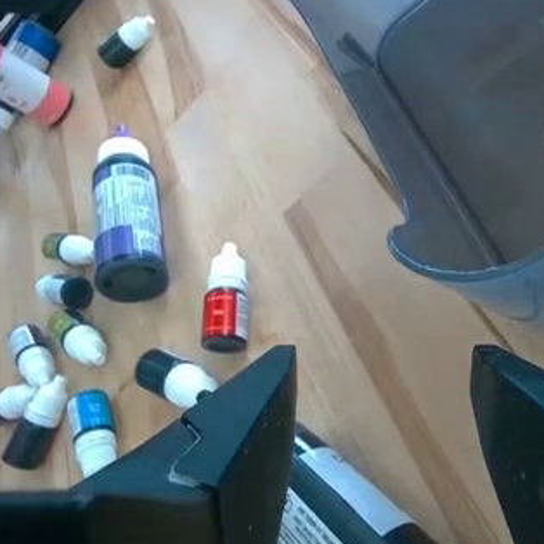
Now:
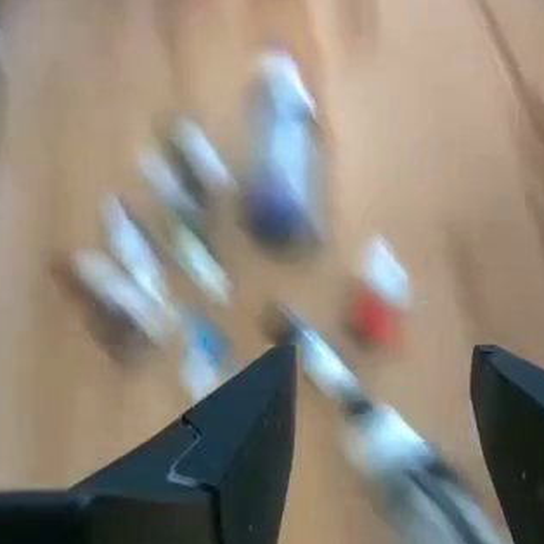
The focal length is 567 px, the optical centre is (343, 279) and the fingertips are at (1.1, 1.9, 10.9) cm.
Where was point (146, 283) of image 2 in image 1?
[39, 381]
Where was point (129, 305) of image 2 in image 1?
[33, 413]
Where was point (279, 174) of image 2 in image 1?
[127, 223]
